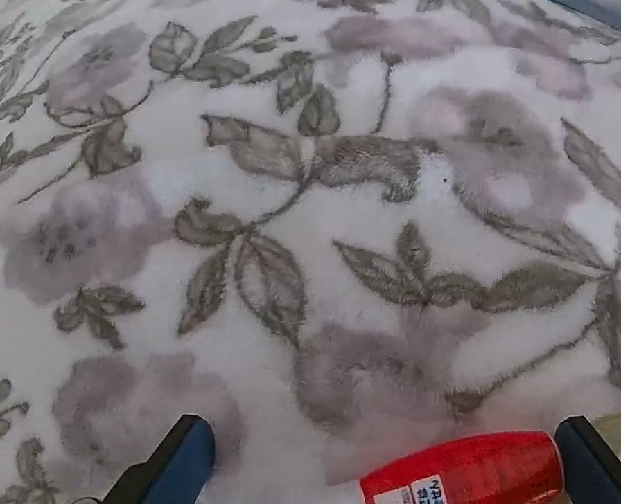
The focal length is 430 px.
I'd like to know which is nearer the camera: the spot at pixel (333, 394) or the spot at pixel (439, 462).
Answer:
spot at pixel (439, 462)
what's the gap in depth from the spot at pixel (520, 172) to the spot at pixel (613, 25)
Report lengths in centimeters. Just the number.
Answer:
5.5
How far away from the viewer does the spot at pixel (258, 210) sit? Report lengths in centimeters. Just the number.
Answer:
14.4
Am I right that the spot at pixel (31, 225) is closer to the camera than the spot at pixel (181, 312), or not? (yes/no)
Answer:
No
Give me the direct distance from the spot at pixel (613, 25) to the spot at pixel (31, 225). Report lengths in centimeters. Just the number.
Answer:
34.5
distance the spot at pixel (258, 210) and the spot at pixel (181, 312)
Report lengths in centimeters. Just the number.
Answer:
4.2
